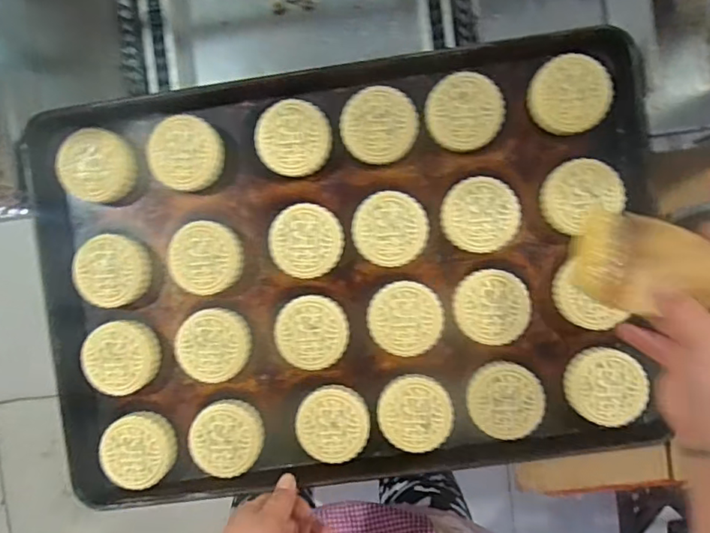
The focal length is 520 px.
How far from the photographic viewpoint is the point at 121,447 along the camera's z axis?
0.520 metres

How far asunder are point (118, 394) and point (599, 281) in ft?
1.505

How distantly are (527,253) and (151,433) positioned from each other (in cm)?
41.6

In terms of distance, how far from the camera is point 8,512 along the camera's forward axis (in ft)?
4.279

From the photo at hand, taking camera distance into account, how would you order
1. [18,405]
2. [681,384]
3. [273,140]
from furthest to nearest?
[18,405], [273,140], [681,384]

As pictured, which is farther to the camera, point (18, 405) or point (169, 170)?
point (18, 405)

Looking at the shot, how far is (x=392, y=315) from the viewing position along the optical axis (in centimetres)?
50.9

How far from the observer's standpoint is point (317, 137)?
1.682 ft

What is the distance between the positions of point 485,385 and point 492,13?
386 millimetres

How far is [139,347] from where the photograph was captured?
20.48 inches

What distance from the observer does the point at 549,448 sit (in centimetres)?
51.8

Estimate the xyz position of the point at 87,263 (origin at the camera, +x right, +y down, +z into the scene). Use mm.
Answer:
(-265, -3, 519)

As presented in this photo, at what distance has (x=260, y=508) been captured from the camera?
0.463m

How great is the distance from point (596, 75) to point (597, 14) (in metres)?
0.103

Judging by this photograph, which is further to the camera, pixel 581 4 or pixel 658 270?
pixel 581 4

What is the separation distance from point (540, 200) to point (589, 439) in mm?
239

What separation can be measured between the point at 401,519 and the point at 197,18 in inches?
23.86

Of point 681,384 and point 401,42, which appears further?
point 401,42

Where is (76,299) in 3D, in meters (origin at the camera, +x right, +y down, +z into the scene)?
(-0.284, 0.034, 0.534)

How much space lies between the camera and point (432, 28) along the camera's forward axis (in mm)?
531

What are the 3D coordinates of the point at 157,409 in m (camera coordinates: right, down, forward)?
(-0.205, 0.148, 0.543)

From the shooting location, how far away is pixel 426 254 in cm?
53.0

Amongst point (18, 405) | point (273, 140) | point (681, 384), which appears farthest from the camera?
point (18, 405)
